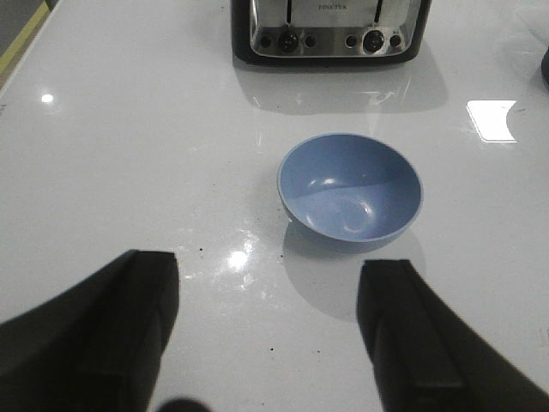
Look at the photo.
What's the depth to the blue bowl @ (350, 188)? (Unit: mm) 452mm
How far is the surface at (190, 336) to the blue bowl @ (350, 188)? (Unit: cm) 21.9cm
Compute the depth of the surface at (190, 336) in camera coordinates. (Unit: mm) 351mm
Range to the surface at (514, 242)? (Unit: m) 0.415m
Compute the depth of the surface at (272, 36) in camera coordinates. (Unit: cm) 56.0cm
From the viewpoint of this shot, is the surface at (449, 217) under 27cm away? Nope
